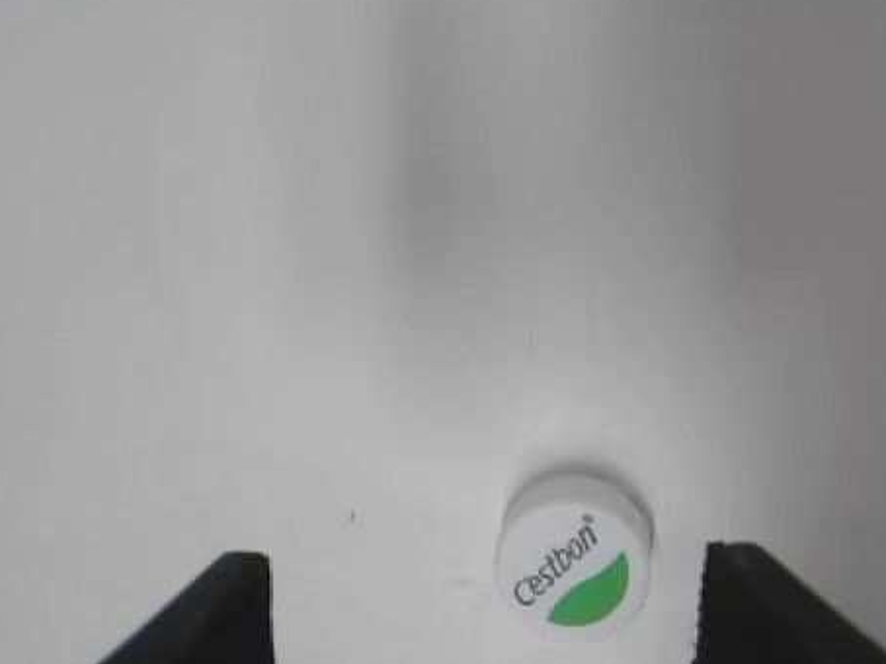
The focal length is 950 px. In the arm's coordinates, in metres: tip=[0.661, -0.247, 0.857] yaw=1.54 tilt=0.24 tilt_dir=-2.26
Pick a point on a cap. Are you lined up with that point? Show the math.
Cap: pixel (574, 553)
Going straight down, the gripper lands at: (552, 442)
Offset right in the picture ≈ 0.006 m
Offset up in the picture ≈ -0.020 m
Picture right, in the arm's axes = (cos(yaw), sin(yaw)) = (cos(1.54), sin(1.54)) = (0.031, 1.000)
Picture up, in the arm's axes = (-sin(yaw), cos(yaw)) = (-1.000, 0.031)
Move = offset right × picture right + offset up × picture up = 0.006 × (0.031, 1.000) + (-0.020) × (-1.000, 0.031) = (0.020, 0.005) m
Goal = tip + move = (0.661, -0.247) + (0.020, 0.005) = (0.681, -0.242) m
Length of the move = √(0.020² + 0.005²) = 0.021 m
Lined up (within 0.02 m)? 0.021 ≥ 0.02, so no
